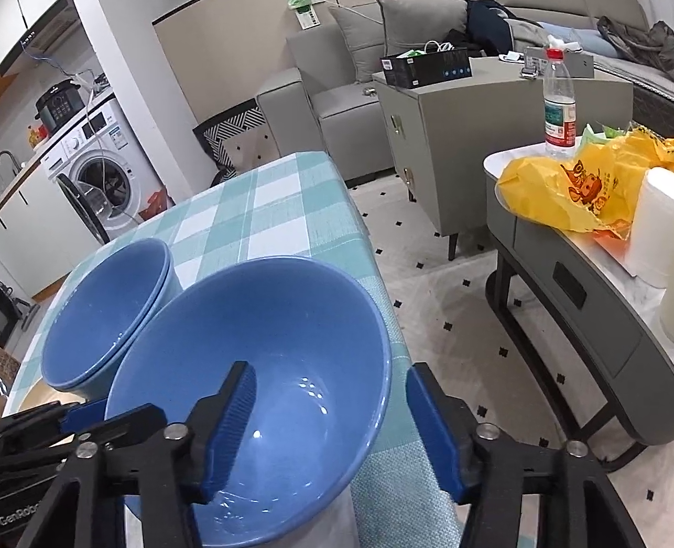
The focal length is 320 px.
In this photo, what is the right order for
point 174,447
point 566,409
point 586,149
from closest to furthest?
point 174,447 < point 586,149 < point 566,409

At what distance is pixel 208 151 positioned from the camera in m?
1.794

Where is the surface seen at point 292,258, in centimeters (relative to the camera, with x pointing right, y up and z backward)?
(-2.7, 0.9, -19.2)

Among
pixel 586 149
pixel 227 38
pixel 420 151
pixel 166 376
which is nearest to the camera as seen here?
pixel 166 376

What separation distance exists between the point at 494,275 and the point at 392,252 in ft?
1.074

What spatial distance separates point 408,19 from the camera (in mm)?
1015

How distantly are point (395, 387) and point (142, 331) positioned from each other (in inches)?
6.89

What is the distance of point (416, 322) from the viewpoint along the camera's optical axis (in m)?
0.779

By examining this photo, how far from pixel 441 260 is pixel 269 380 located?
2.592ft

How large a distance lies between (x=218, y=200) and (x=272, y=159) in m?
1.549

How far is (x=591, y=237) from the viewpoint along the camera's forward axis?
1.106 ft

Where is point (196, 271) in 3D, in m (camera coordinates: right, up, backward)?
(-0.180, 0.004, -0.387)

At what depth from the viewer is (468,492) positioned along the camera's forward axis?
6.0cm

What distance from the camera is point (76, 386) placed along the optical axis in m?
0.162

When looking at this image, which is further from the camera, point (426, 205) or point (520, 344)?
point (426, 205)

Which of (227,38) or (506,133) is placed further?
(227,38)

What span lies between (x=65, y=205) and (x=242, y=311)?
2.019 m

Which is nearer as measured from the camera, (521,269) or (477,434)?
(477,434)

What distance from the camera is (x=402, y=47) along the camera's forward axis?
1140mm

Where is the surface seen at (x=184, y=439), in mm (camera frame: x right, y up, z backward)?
(-40, -43, -69)

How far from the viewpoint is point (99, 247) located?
1652 mm

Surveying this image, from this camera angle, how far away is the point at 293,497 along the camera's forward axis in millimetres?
138

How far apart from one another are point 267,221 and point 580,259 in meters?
0.434
